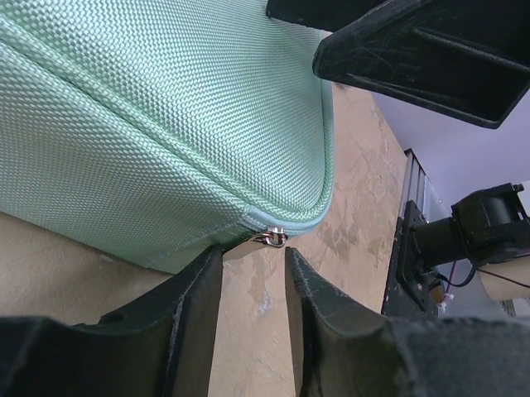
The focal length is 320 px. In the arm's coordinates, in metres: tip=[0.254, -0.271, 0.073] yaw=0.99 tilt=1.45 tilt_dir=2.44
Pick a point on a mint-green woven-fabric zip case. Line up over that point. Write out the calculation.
Mint-green woven-fabric zip case: pixel (166, 124)
Going straight down, the gripper lands at: (252, 254)
Offset right in the picture ≈ -0.062 m
Offset up in the picture ≈ 0.019 m
Picture right, in the arm's axes = (cos(yaw), sin(yaw)) = (cos(0.99), sin(0.99)) = (0.549, 0.836)
Picture up, in the arm's axes = (-sin(yaw), cos(yaw)) = (-0.836, 0.549)
Move = offset right · picture right + offset up · picture up = -0.062 · (0.549, 0.836) + 0.019 · (-0.836, 0.549) = (-0.050, -0.041) m
Goal = tip + move = (0.254, -0.271) + (-0.050, -0.041) = (0.204, -0.312) m
Distance to move = √((-0.050)² + (-0.041)²) = 0.065 m
Lined up already (within 0.02 m)? 0.065 ≥ 0.02, so no
